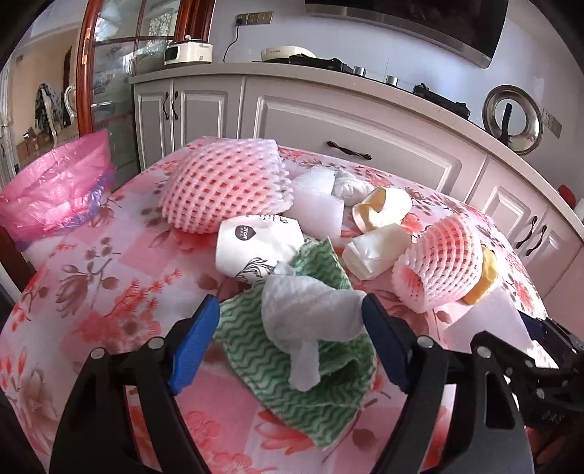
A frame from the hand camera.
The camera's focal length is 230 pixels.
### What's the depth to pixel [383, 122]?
Pixel [383, 122] has a depth from the camera of 19.2 in.

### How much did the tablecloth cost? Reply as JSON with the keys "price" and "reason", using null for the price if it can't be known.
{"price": null, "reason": "The photo does not show what the tablecloth cost."}

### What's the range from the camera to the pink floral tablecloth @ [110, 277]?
Looking through the camera, the pink floral tablecloth @ [110, 277] is about 6.3 in away.

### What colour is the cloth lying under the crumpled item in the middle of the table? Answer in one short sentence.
The cloth is green.

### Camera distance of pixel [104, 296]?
The range from the camera to pixel [104, 296] is 5.7 in.

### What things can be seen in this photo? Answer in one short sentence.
There is a table with a floral cover, pink and white mesh-like pieces, crumpled white items, a green cloth, cabinets, a wall-mounted screen and black gripper fingers.

